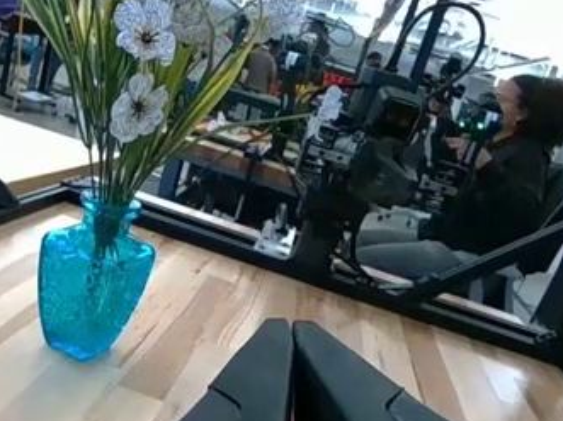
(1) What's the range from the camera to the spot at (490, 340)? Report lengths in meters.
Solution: 0.761
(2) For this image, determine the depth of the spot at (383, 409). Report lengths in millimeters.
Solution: 68
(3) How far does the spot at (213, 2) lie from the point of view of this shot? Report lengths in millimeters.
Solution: 310
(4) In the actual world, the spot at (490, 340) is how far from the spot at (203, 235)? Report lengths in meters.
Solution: 0.423
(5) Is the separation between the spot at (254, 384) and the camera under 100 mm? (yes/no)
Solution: yes
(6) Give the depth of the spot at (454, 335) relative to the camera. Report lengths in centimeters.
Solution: 74.7
